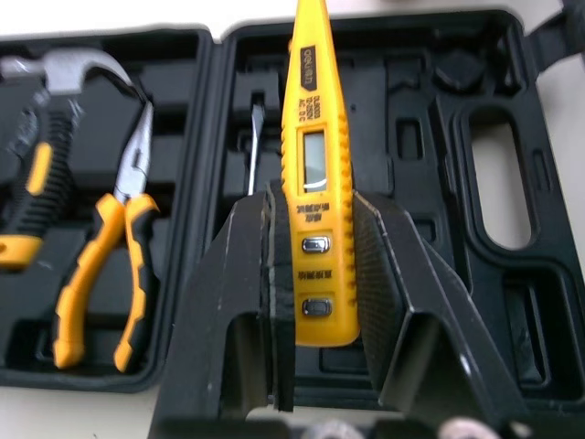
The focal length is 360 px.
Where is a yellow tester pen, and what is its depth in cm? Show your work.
Pixel: (315, 136)
Opposite edges: (282, 174), (351, 171)
Span in pixels = sqrt((351 - 282)**2 + (174 - 171)**2) = 69 px
Physical span ~ 1.8 cm
Distance = focal length * physical span / span in pixels = 360 * 1.8 / 69 = 9.4 cm
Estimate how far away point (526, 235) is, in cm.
20.3
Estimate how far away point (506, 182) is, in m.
0.217
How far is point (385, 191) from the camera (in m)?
0.199
